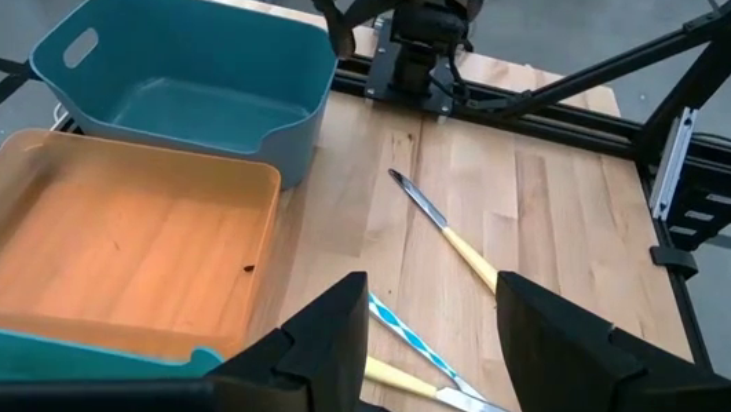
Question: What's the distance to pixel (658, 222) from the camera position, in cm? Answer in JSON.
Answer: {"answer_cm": 58.3}

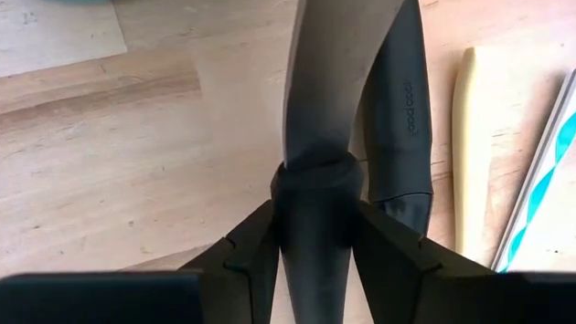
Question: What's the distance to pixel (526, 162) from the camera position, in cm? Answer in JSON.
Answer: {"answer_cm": 16.3}

